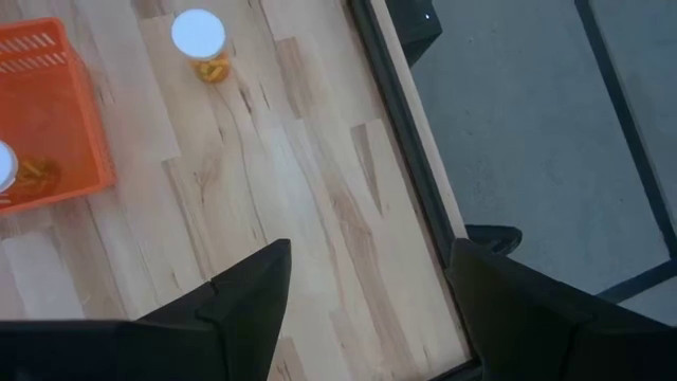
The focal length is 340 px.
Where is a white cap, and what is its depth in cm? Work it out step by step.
Location: (7, 158)
Endpoints: (8, 146), (8, 186)
Apparent size = 186 − 146 = 40 px
Real size ≈ 3.1 cm
Depth = focal length × real size ÷ apparent size = 340 × 3.1 ÷ 40 = 26.4 cm
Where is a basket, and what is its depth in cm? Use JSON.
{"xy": [50, 121], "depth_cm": 33.2}
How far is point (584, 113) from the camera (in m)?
1.426
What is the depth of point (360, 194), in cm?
38.4
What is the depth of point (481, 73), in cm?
135.3
